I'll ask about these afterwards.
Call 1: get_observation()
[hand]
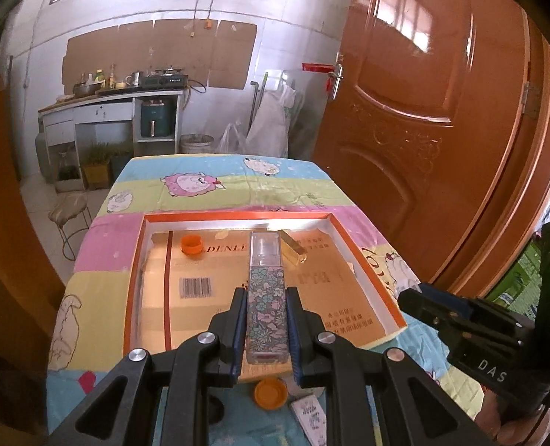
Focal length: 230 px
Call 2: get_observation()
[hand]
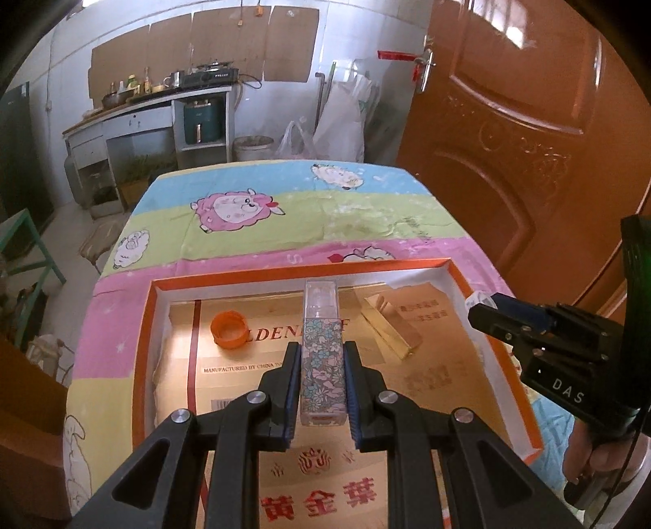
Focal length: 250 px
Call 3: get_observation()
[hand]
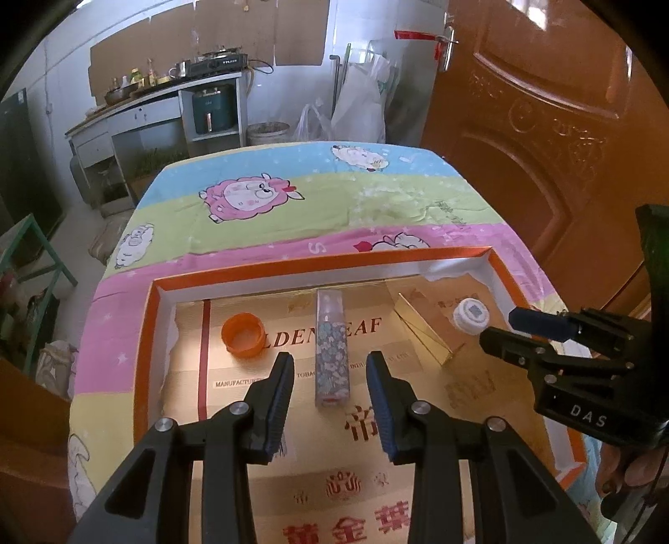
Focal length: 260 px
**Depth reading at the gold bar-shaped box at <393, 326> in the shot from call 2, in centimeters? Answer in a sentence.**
The depth is 19.7 cm.

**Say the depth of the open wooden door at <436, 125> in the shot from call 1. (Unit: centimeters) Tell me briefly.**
Depth: 48.7 cm.

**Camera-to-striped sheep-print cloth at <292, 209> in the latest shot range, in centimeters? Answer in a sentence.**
The depth is 27.4 cm.

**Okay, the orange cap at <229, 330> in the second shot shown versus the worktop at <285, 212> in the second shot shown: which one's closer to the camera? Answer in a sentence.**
That's the orange cap.

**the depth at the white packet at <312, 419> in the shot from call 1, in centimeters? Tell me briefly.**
14.4 cm, roughly.

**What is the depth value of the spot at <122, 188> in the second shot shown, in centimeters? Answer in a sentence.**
The depth is 117.5 cm.

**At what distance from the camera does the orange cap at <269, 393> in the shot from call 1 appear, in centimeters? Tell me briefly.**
16.1 cm from the camera.

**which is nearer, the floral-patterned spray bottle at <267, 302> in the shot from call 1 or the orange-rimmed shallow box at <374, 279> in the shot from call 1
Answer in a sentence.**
It's the floral-patterned spray bottle.

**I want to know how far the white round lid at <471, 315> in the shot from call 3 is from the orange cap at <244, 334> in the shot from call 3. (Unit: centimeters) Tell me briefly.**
Just about 17.4 cm.

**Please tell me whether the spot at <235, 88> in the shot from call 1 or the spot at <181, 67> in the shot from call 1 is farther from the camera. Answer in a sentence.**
The spot at <235, 88> in the shot from call 1 is further away.

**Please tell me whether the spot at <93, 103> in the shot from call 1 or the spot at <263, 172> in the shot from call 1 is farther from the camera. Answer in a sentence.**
The farther one is the spot at <93, 103> in the shot from call 1.

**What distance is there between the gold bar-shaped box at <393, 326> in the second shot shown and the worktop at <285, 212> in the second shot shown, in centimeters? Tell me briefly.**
21.1 cm

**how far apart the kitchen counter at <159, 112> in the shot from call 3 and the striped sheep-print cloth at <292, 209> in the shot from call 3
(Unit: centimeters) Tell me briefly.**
Around 139.3 cm, point to point.

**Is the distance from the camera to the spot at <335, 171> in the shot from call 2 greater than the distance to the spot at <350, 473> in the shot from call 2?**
yes

